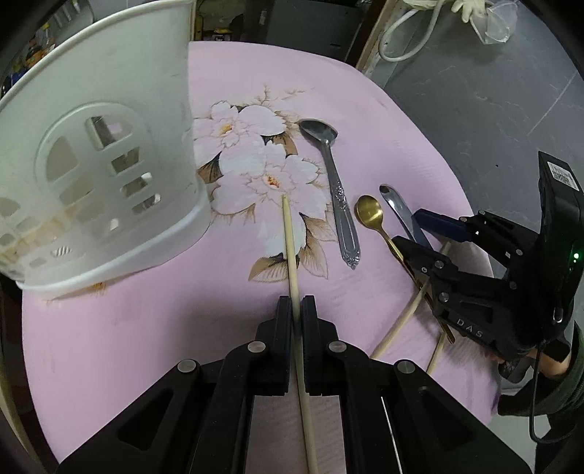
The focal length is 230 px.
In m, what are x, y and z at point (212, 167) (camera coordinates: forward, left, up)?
(0.156, 0.061, 0.060)

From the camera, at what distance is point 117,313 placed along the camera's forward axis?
10.0cm

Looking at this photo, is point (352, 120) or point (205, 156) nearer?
point (205, 156)

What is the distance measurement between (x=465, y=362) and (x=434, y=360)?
47mm

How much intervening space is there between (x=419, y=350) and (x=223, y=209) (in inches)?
6.74

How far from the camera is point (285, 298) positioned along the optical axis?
117mm

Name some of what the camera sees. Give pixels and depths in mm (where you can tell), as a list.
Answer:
- pink floral tablecloth (153, 328): 103 mm
- gold spoon (369, 212): 168 mm
- white utensil holder (99, 157)
- ornate silver spoon (338, 193): 174 mm

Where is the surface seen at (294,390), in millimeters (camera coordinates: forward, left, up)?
(105, 0, -80)

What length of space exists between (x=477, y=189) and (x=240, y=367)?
0.81 metres

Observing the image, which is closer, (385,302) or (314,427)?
(314,427)

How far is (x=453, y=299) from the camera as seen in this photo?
0.11 m

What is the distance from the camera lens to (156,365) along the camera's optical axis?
0.309ft

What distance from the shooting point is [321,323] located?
0.316 ft

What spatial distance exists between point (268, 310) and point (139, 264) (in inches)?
3.16

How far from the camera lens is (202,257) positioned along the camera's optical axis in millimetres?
128

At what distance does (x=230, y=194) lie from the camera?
0.15 m

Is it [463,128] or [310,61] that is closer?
[310,61]

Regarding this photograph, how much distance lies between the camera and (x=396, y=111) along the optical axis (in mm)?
270
